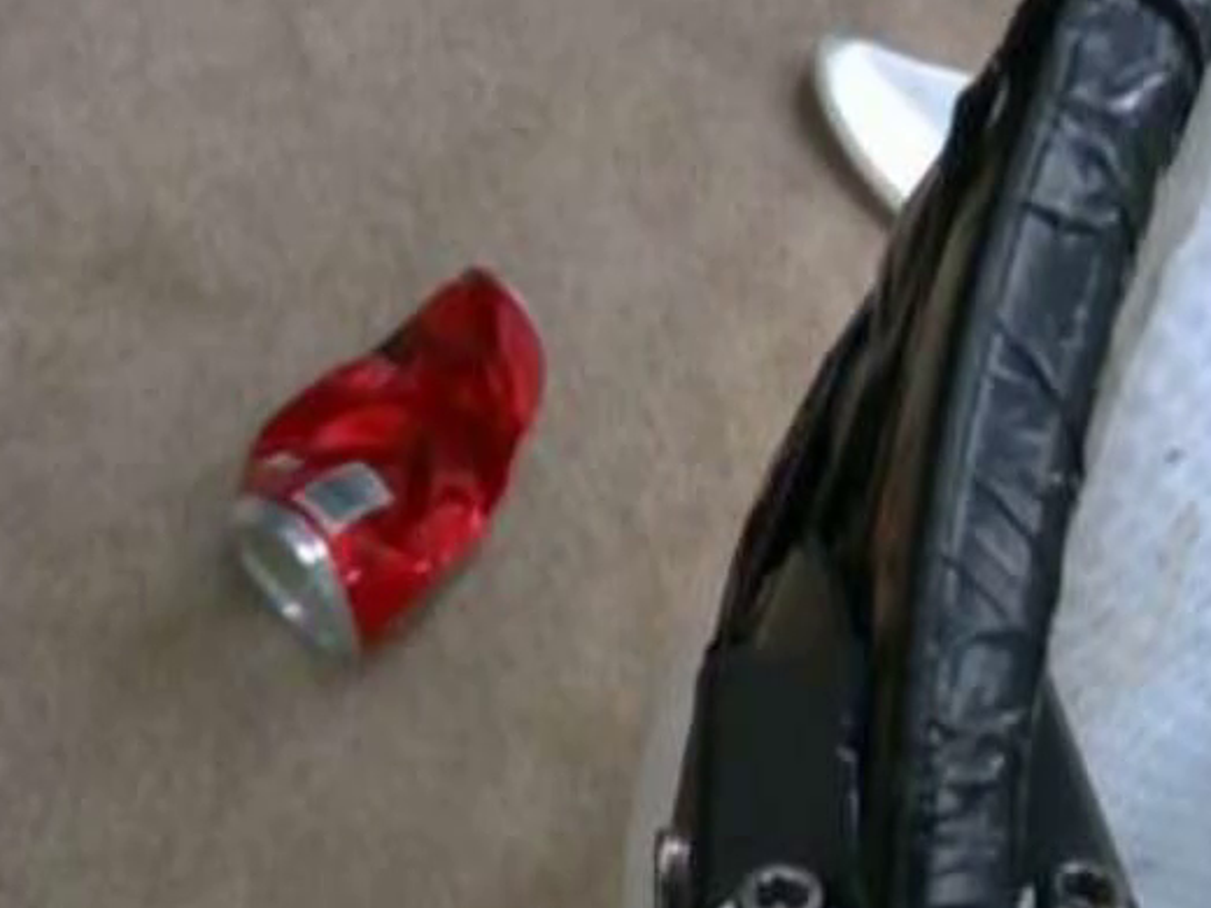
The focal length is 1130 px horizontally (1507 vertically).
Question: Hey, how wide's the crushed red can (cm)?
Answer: Roughly 7.8 cm

